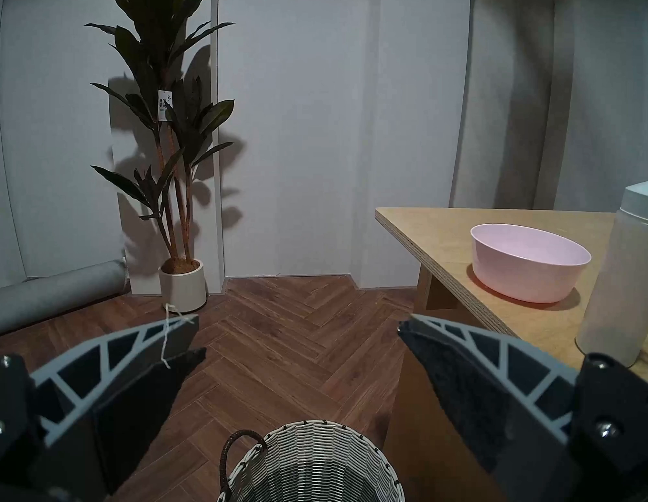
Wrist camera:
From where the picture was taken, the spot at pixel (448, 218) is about 55 centimetres away.
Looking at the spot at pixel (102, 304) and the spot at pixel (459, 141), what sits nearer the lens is the spot at pixel (102, 304).
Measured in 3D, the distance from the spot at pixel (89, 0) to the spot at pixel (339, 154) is 158 centimetres.
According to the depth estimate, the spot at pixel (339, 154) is 176 centimetres from the camera.
